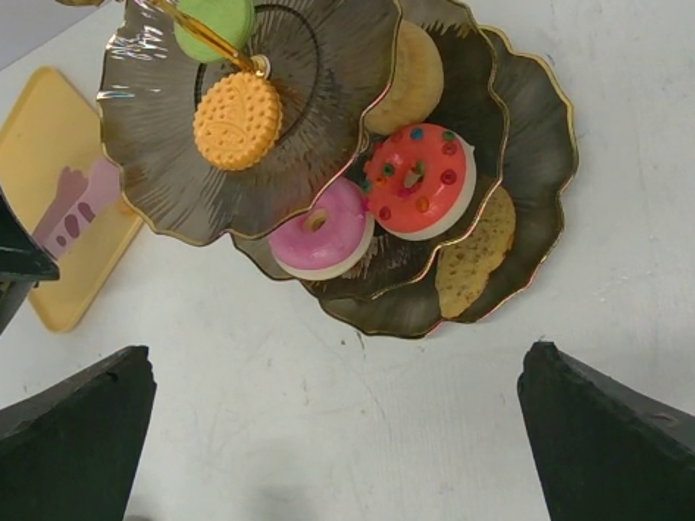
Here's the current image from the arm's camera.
(1) Where along the depth axis is the spot at (130,326), counting from the camera? Give it in inches. Number only.
Solution: 26.3
(2) Is it the spot at (185,493) or the spot at (601,300) that's closer to the camera?
Solution: spot at (601,300)
(3) How far is the spot at (185,493) from the spot at (59,106)? Give it in inches. Number only.
Solution: 19.6
